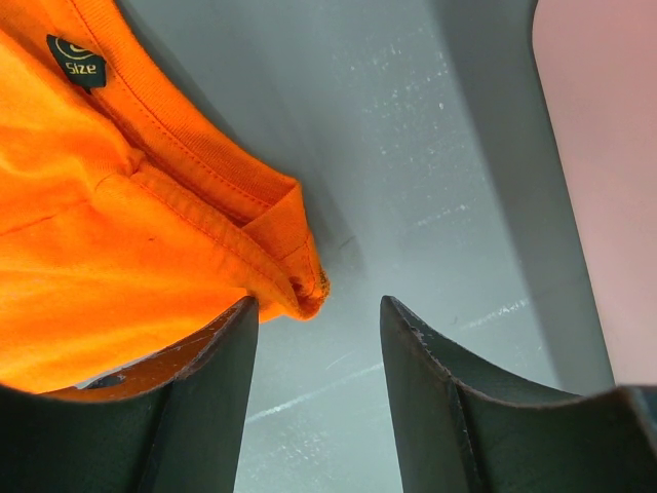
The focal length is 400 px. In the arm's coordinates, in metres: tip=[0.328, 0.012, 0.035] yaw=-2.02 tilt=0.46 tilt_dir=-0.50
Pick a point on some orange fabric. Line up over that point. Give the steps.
Orange fabric: at (140, 223)
Going straight down, the gripper lands at: (318, 292)
Error right in the image: about -0.060 m
Error up in the image: about 0.031 m
Image right, in the arm's axes = (cos(yaw), sin(yaw)) = (cos(-2.02), sin(-2.02)) = (-0.434, -0.901)
Image up, in the arm's axes = (-sin(yaw), cos(yaw)) = (0.901, -0.434)
Move = error right * image right + error up * image up = -0.060 * (-0.434, -0.901) + 0.031 * (0.901, -0.434) = (0.054, 0.041) m
New position = tip + move = (0.328, 0.012) + (0.054, 0.041) = (0.382, 0.053) m
Length of the move = sqrt(0.054^2 + 0.041^2) = 0.068 m
Lined up before the move (within 0.02 m)? 0.068 >= 0.02, so no
